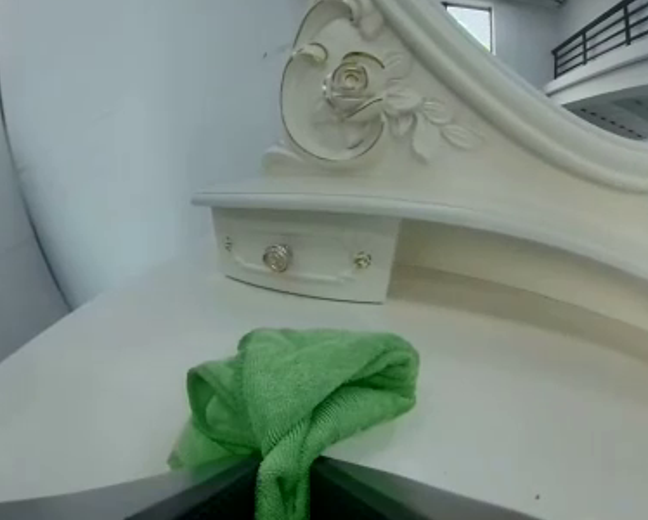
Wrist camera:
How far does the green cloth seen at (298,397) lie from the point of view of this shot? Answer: ~0.095 metres.
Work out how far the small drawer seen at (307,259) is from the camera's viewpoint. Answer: ~0.219 metres.
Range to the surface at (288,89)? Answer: ~0.286 metres.
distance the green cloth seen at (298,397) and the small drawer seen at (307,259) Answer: ~0.136 metres.
